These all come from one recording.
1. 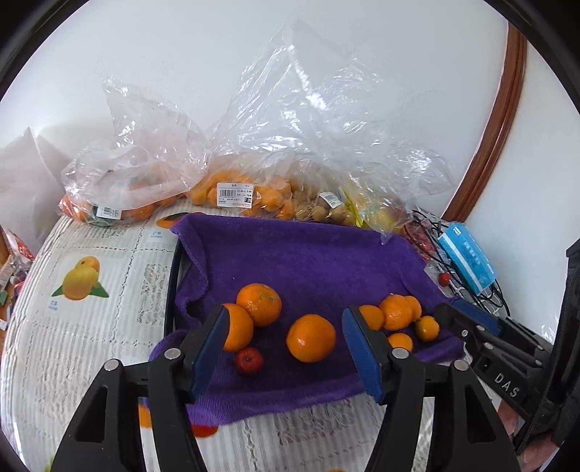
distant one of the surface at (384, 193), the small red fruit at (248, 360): the surface at (384, 193)
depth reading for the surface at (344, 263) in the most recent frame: 0.31 m
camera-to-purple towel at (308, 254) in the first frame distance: 0.30 m
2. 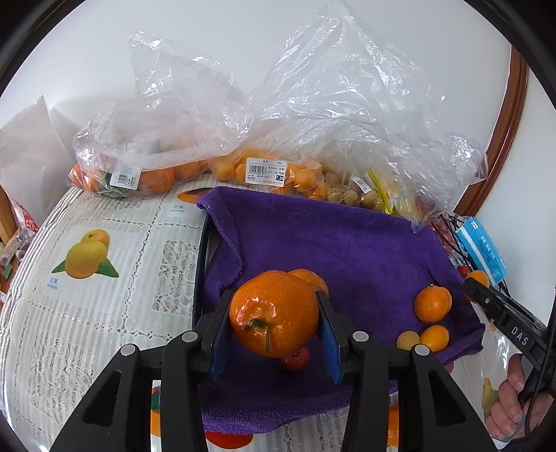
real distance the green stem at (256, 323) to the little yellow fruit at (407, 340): 0.16 m
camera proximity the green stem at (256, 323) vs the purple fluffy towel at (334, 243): the green stem
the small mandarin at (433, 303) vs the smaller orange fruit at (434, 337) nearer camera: the smaller orange fruit
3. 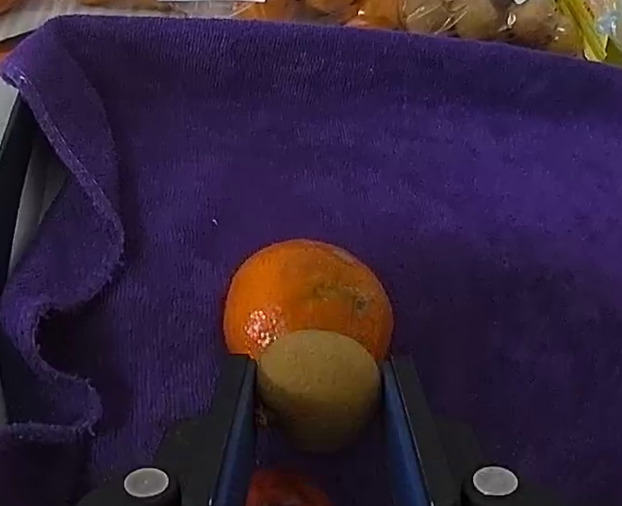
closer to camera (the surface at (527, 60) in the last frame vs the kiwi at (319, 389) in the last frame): the kiwi at (319, 389) in the last frame
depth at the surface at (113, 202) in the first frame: 0.21 m
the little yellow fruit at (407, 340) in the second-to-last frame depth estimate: 0.15 m
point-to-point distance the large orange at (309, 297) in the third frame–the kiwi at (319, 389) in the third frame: 0.03 m
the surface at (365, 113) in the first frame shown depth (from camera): 0.36 m
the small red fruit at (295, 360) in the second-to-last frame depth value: 0.13 m
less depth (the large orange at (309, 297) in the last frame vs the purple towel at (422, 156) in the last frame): the large orange
